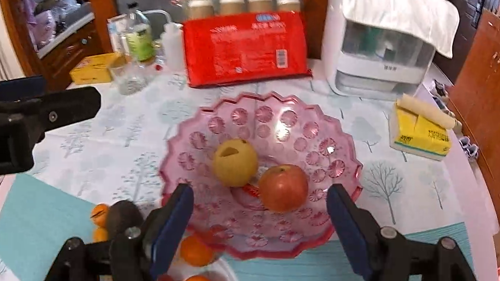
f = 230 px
Query: Does moving the red apple at (282, 185) a short way to the right in the image take it farther from the white appliance at (387, 24)?
(A) yes (B) no
Result: (B) no
Query: If the white appliance at (387, 24) were turned to face toward the red apple at (282, 185), which way would it face in the image, left or right?
(A) left (B) right
Result: (A) left
Query: Trimming one side off the image so that the yellow tissue box at (414, 134) is cut out, which side goes, the right or left?
(A) right (B) left
Result: (A) right
